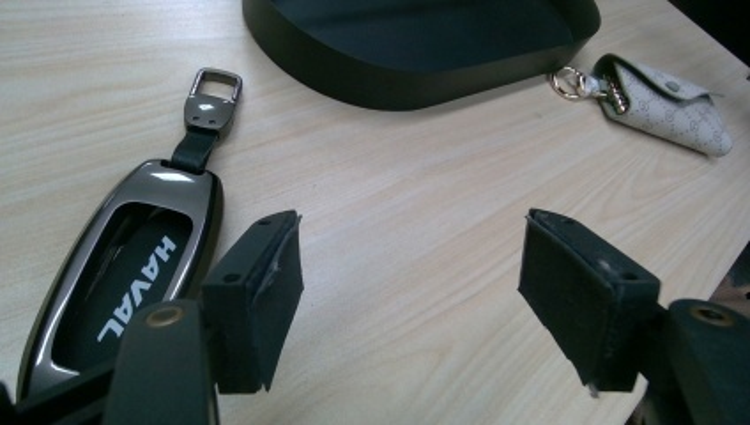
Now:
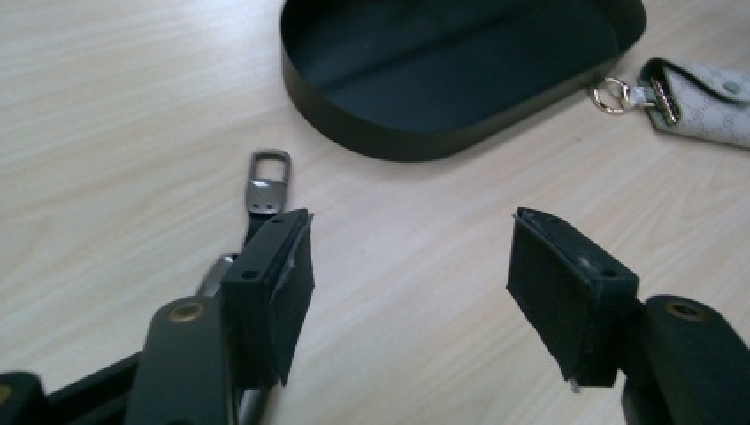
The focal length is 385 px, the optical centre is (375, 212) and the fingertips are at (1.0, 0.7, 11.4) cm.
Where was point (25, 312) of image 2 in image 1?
out of view
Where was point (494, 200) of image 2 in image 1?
[457, 156]
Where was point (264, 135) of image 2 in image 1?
[214, 59]
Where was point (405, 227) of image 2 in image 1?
[364, 168]
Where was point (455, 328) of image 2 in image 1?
[412, 273]
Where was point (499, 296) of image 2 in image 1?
[461, 246]
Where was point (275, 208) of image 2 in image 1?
[218, 123]
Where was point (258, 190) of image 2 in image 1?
[202, 109]
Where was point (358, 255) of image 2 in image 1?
[310, 188]
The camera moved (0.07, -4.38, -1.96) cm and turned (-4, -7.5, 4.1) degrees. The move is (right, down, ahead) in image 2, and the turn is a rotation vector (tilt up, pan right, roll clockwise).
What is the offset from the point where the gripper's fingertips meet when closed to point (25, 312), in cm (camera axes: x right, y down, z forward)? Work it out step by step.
In image 1: out of view, so can't triangulate
Estimated depth ~ 16.1 cm
Right of the camera ~ -14.8 cm
Down from the camera ~ 4.2 cm
Offset = (right, down, depth) - fingertips = (-14.8, 4.2, 16.1) - (1.0, 0.7, 11.4) = (-15.8, 3.5, 4.7) cm
Between the fingers? no
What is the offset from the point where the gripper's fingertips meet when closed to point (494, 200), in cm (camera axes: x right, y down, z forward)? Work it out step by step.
In image 1: (457, 156)
Lens distortion: small
With the camera's turn undone = (457, 156) rotated by (4, 7.5, -4.1) degrees = (508, 118)
Parallax in y = 118 - 200 = -82 px
Pixels from centre = 118 - 212 = -94 px
Depth = (focal length * move down - pixels from centre * move ahead) / parallax = (385 * (-4.38) - (-94) * (-1.96)) / (-82) = (-1686.3 - 184.24) / (-82) = -1870.54 / (-82) = 22.8 cm
Right of the camera = (x - centre x) * depth / focal length = (494 - 375) * 22.8 / 385 = 7.0 cm
Down from the camera = (y - centre y) * depth / focal length = (200 - 212) * 22.8 / 385 = -0.7 cm
Offset = (right, down, depth) - fingertips = (7.0, -0.7, 22.8) - (1.0, 0.7, 11.4) = (6.0, -1.4, 11.4) cm
Between the fingers? no
